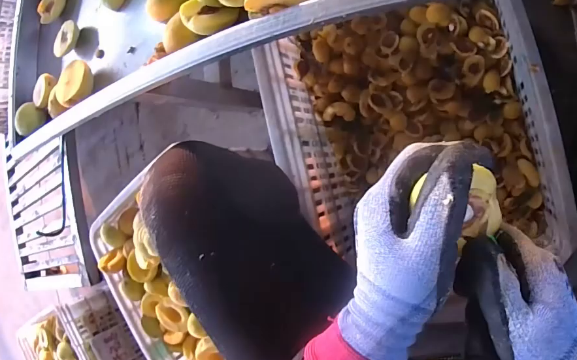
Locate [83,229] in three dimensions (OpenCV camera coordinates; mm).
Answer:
(-567, 114, 989)

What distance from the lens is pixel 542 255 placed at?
0.668ft

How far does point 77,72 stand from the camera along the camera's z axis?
499 mm

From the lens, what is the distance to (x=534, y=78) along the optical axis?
38.1 centimetres

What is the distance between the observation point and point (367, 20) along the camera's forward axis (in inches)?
21.51

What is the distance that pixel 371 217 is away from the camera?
227mm

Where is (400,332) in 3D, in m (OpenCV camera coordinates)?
(0.065, 0.092, 0.222)

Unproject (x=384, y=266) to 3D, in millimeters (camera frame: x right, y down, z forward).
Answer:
(53, 48, 215)

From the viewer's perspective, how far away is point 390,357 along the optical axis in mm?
225

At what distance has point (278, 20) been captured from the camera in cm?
32.5

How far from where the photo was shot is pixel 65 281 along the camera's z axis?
133.0 centimetres

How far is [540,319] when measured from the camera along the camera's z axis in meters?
0.185
